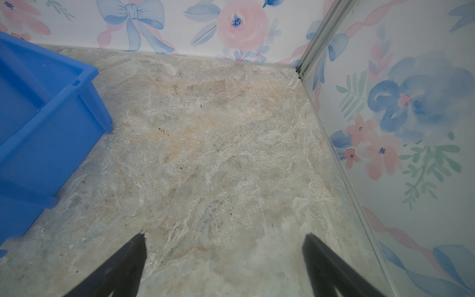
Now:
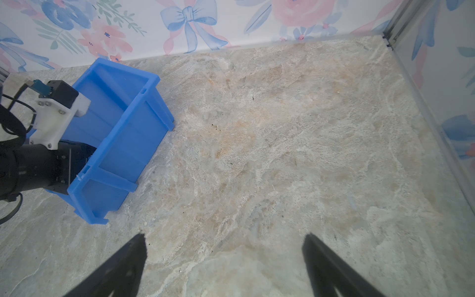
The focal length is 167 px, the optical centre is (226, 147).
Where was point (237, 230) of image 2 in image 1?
[188, 234]
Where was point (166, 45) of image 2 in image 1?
[101, 37]
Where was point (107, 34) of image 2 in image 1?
[9, 4]
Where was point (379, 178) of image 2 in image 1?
[299, 175]
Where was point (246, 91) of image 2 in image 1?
[194, 98]
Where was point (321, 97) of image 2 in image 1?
[258, 111]
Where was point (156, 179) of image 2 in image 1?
[87, 190]
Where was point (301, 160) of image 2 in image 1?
[244, 162]
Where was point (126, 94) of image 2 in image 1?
[42, 86]
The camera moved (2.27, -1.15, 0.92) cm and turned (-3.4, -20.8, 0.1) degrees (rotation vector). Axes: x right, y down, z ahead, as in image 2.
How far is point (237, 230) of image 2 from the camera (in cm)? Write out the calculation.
Match in image 1: (188, 234)
Lens distortion: small, but non-square pixels can throw off triangulation
Estimated depth: about 27.2 cm
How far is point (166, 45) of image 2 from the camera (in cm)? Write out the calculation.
Match in image 1: (101, 37)
Lens distortion: small, but non-square pixels can throw off triangulation
Estimated depth: about 48.1 cm
